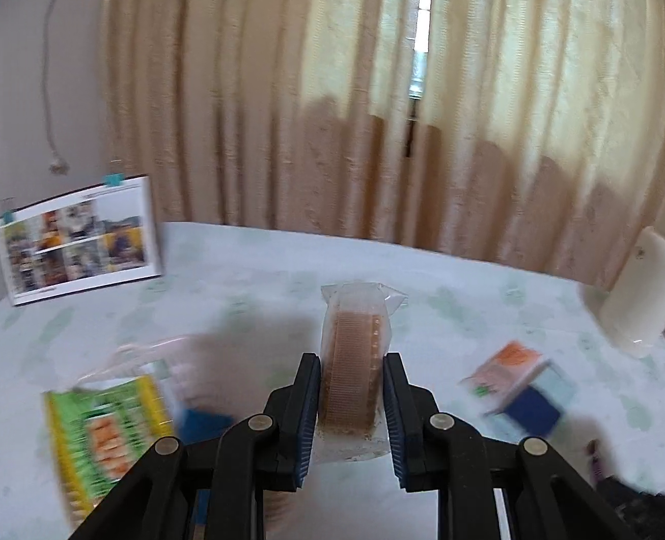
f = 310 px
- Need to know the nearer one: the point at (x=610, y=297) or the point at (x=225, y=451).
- The point at (x=225, y=451)
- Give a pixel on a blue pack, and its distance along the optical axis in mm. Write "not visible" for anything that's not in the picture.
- (x=206, y=423), 195 millimetres
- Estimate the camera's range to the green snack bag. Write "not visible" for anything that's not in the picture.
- 143 millimetres
